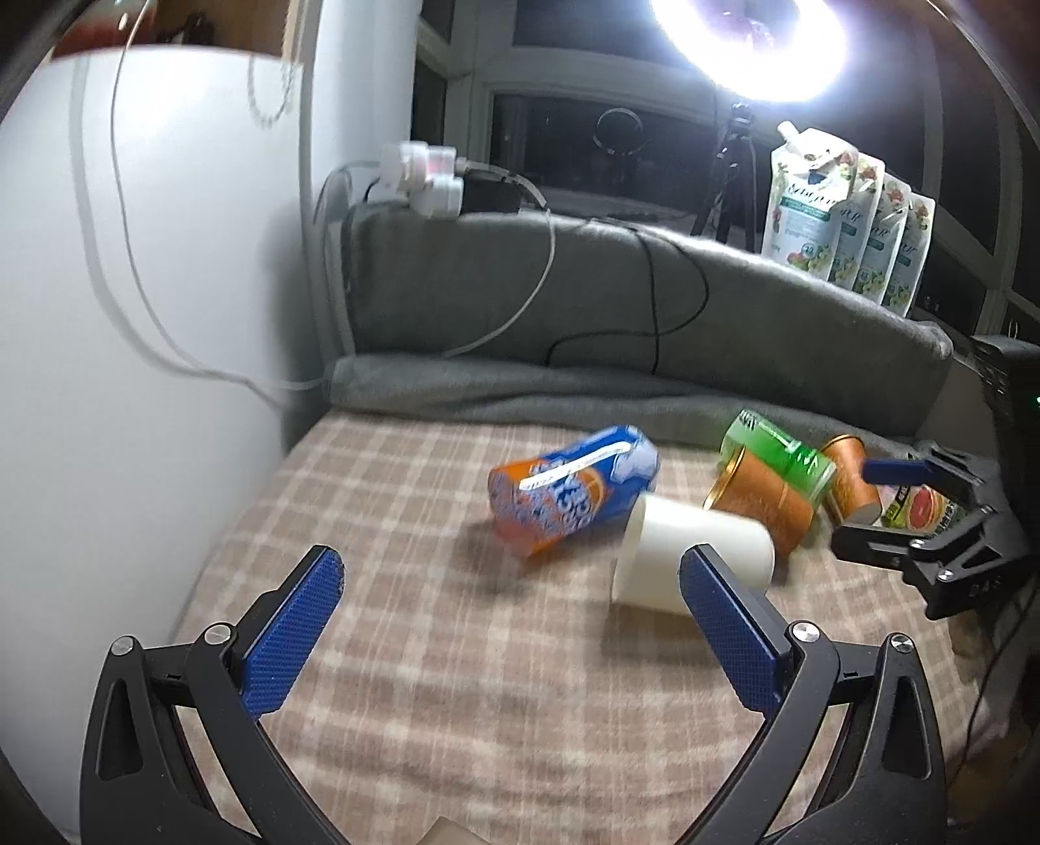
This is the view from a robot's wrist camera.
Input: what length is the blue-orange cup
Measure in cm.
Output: 12.9 cm
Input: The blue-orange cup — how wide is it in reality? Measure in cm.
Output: 5.7 cm
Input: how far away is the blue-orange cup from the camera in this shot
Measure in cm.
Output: 25.4 cm
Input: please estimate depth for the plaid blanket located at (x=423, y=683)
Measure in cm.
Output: 18.9 cm
